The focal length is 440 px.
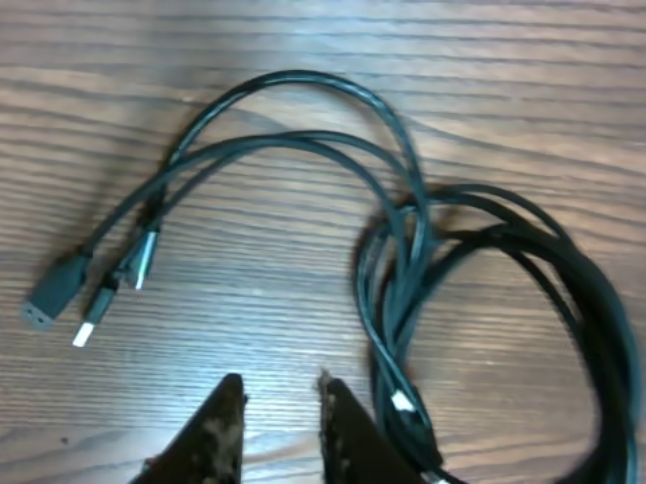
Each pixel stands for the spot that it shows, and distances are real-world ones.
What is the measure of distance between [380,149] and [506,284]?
0.10 meters

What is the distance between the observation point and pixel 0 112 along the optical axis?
15.4 cm

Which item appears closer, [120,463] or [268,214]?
[268,214]

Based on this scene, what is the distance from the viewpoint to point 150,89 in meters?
0.16

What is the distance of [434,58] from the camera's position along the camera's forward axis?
0.18 m

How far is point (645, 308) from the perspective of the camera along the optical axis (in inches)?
9.54

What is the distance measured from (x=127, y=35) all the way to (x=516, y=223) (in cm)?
17.5

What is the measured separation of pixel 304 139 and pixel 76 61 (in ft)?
0.30

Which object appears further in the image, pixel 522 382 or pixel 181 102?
pixel 522 382

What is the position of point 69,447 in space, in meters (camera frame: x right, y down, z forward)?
(-0.125, 0.102, 0.205)

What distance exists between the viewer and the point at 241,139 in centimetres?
17.3

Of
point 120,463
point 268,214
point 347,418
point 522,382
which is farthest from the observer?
point 522,382

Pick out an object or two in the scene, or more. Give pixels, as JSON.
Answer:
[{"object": "cords", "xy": [604, 323]}]

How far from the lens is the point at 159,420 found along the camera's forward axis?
0.21 meters

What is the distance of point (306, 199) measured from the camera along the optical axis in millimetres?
188

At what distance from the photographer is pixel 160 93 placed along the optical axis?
0.535 ft

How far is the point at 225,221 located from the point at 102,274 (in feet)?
0.19

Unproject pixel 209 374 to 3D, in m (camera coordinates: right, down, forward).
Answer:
(-0.055, 0.064, 0.206)
